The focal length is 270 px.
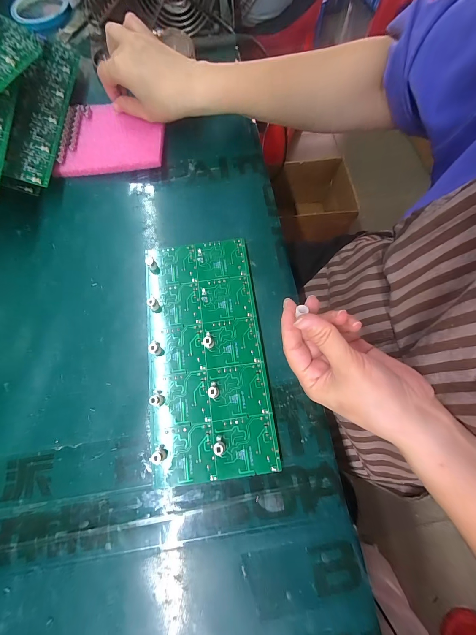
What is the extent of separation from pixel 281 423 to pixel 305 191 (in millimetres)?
1075

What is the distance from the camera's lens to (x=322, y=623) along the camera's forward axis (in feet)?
0.652

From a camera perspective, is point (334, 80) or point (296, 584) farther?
point (334, 80)

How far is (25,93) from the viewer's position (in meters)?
0.321

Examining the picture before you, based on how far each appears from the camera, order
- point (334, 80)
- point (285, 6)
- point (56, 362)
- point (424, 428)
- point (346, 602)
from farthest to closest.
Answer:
1. point (285, 6)
2. point (334, 80)
3. point (56, 362)
4. point (346, 602)
5. point (424, 428)

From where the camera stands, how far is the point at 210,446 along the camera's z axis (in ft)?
0.753

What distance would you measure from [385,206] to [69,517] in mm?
1499

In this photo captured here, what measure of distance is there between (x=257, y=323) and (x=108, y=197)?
0.802ft

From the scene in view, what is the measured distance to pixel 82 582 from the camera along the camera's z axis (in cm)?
20.9

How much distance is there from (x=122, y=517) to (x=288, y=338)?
20.3 centimetres

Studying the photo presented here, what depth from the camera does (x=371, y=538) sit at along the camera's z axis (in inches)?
30.92

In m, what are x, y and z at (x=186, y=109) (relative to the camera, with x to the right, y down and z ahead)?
(-0.060, -0.241, 0.310)

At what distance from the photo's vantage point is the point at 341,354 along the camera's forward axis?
192 millimetres

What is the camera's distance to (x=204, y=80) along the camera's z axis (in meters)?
0.295

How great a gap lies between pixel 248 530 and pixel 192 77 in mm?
449

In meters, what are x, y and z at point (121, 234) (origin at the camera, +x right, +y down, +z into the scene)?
(-0.137, -0.097, 0.314)

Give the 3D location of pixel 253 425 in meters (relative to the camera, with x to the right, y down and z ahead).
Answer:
(0.014, 0.095, 0.234)

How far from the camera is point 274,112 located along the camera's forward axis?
32.1cm

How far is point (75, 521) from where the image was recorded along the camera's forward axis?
22.1 centimetres

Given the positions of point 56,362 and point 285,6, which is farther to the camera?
point 285,6

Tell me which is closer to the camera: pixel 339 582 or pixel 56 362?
pixel 339 582

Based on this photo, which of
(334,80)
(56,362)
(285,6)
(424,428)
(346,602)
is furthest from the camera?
(285,6)

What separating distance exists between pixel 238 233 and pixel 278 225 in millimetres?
49
